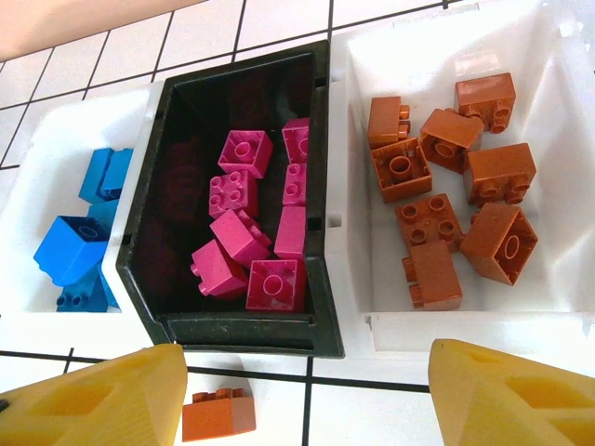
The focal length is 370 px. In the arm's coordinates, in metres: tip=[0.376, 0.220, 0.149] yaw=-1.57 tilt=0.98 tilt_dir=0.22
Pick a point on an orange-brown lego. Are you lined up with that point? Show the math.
Orange-brown lego: pixel (498, 243)
Spot straight below the gripper: (383, 391)
Gap right in the image: about 0.070 m
Gap up in the image: about 0.063 m
Image right, in the arm's axes = (cos(yaw), sin(yaw)) = (cos(-1.57), sin(-1.57)) = (0.001, -1.000)
Image up, in the arm's axes = (-sin(yaw), cos(yaw)) = (1.000, 0.001)
Move = gap right * image right + gap up * image up = 0.070 * (0.001, -1.000) + 0.063 * (1.000, 0.001) = (0.063, -0.070) m
Target = tip + move = (0.376, 0.220) + (0.063, -0.070) = (0.439, 0.150) m
Length of the move = sqrt(0.063^2 + (-0.070)^2) = 0.094 m
Lined up (within 0.02 m)? 0.094 >= 0.02, so no
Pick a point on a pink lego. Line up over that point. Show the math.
Pink lego: pixel (246, 150)
Spot straight below the gripper: (383, 391)
Gap right in the image: about -0.080 m
Gap up in the image: about 0.172 m
Image right, in the arm's axes = (cos(yaw), sin(yaw)) = (cos(-1.57), sin(-1.57)) = (0.001, -1.000)
Image up, in the arm's axes = (-sin(yaw), cos(yaw)) = (1.000, 0.001)
Move = gap right * image right + gap up * image up = -0.080 * (0.001, -1.000) + 0.172 * (1.000, 0.001) = (0.172, 0.080) m
Target = tip + move = (0.376, 0.220) + (0.172, 0.080) = (0.548, 0.300) m
Length of the move = sqrt(0.172^2 + 0.080^2) = 0.190 m
Already lined up (within 0.02 m)? 0.190 >= 0.02, so no
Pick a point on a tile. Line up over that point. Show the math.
Tile: pixel (271, 20)
Spot straight below the gripper: (383, 391)
Gap right in the image: about -0.067 m
Gap up in the image: about 0.346 m
Image right, in the arm's axes = (cos(yaw), sin(yaw)) = (cos(-1.57), sin(-1.57)) = (0.001, -1.000)
Image up, in the arm's axes = (-sin(yaw), cos(yaw)) = (1.000, 0.001)
Move = gap right * image right + gap up * image up = -0.067 * (0.001, -1.000) + 0.346 * (1.000, 0.001) = (0.346, 0.067) m
Target = tip + move = (0.376, 0.220) + (0.346, 0.067) = (0.722, 0.287) m
Length of the move = sqrt(0.346^2 + 0.067^2) = 0.352 m
Already lined up (within 0.02 m)? 0.352 >= 0.02, so no
